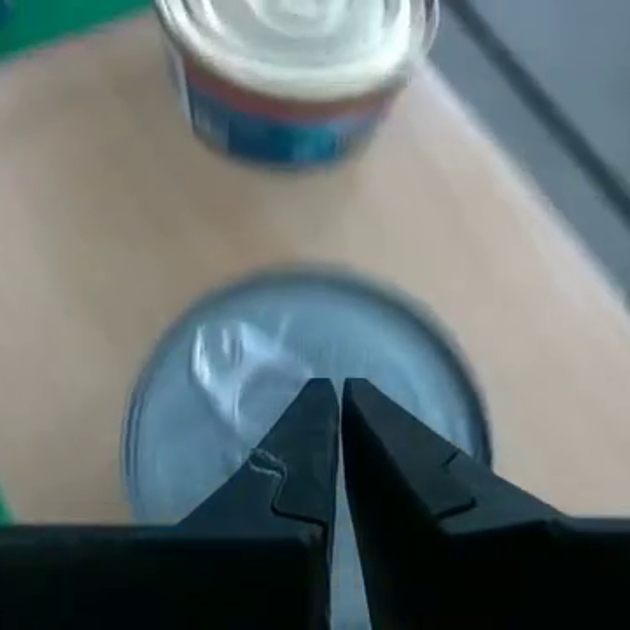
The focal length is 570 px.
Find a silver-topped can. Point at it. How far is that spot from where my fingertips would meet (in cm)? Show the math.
Where the fingertips would meet: at (349, 408), depth ≈ 10.9 cm
Silver-topped can: at (291, 67), depth ≈ 15.5 cm
Forward = object depth - fingertip depth = 15.5 - 10.9 = 4.6 cm
Right of the fingertips ≈ -1.1 cm
Down from the fingertips ≈ -8.5 cm
Distance = √(forward² + right² + down²) = √(4.6² + (-1.1)² + (-8.5)²) = 9.7 cm
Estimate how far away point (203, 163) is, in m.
0.19
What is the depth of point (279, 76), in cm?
15.3
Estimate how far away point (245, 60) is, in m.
0.15
